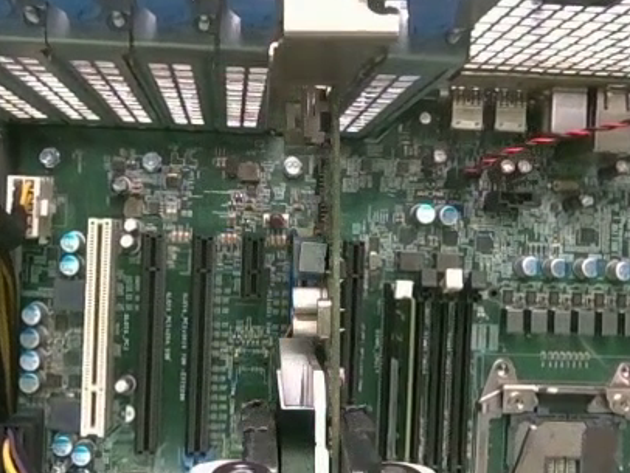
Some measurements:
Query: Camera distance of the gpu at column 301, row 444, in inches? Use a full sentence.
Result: Along the camera's viewing axis, the gpu at column 301, row 444 is 5.4 inches out.
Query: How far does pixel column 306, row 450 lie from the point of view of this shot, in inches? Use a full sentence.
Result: In camera coordinates, pixel column 306, row 450 has a depth of 5.4 inches.
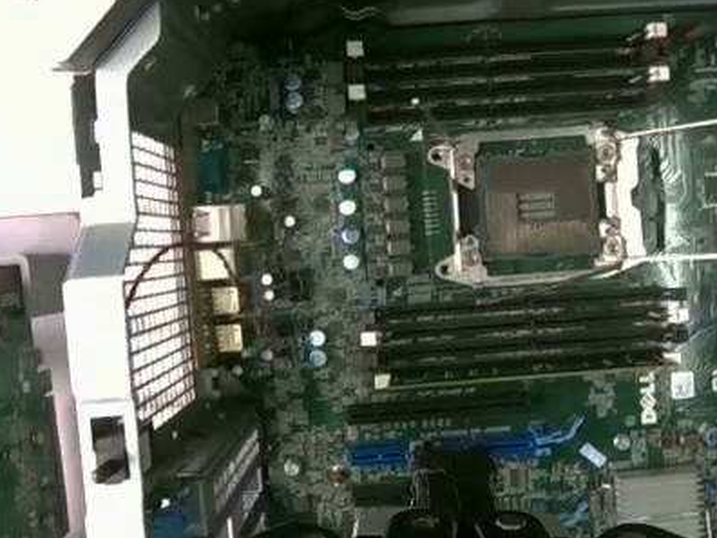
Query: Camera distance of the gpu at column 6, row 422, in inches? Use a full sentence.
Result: Along the camera's viewing axis, the gpu at column 6, row 422 is 12.7 inches out.
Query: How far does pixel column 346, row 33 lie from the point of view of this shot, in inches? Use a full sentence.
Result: In camera coordinates, pixel column 346, row 33 has a depth of 13.2 inches.
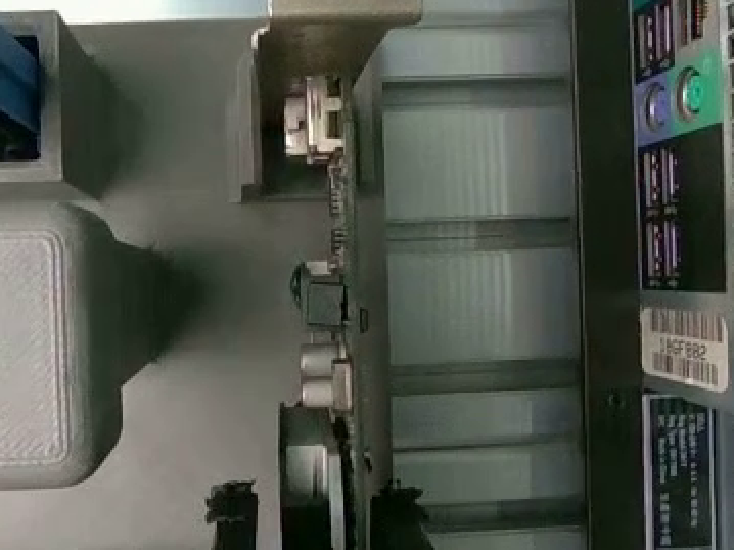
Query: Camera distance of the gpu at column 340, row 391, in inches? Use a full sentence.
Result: Along the camera's viewing axis, the gpu at column 340, row 391 is 5.8 inches out.
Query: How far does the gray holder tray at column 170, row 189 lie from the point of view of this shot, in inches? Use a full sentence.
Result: In camera coordinates, the gray holder tray at column 170, row 189 has a depth of 8.3 inches.
